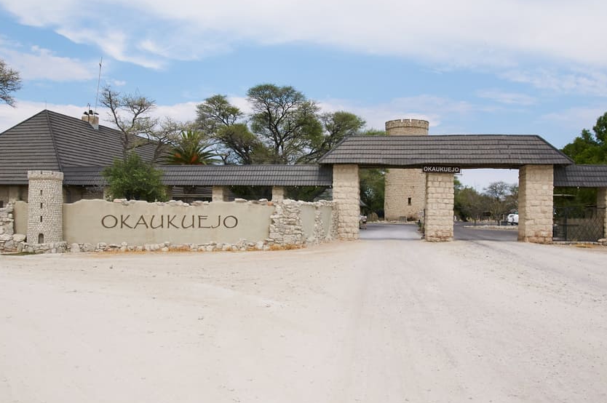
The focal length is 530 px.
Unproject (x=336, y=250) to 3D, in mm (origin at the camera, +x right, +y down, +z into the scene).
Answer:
(1196, 1777, 18980)

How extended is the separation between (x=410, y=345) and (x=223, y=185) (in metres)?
19.4

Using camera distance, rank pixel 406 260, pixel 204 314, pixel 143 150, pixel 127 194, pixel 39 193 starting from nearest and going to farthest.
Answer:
pixel 204 314
pixel 406 260
pixel 39 193
pixel 127 194
pixel 143 150

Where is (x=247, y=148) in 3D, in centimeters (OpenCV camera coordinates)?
(-490, -464, 4634)

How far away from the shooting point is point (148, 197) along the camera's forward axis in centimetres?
2310

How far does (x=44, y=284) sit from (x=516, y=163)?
63.4 ft

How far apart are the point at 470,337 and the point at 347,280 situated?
498 cm

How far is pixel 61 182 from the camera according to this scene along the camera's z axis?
19376mm

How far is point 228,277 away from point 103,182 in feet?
50.1

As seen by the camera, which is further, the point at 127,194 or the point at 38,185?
the point at 127,194

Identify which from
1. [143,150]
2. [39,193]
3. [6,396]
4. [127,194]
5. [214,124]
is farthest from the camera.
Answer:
[214,124]

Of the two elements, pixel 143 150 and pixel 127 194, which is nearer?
pixel 127 194

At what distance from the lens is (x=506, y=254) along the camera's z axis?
56.7 feet

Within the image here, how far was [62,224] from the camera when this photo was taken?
19597mm

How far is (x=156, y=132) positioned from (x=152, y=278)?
811 inches

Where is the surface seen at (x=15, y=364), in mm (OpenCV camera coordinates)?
(-3157, 1784, 5713)

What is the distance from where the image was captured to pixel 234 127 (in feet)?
148

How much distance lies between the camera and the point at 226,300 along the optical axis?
9.35 meters

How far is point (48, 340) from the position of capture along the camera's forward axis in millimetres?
6588

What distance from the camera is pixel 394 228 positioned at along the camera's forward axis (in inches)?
1604

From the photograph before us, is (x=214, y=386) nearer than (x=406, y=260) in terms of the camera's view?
Yes

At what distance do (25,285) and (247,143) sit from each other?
3578 centimetres

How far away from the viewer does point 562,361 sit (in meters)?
6.06
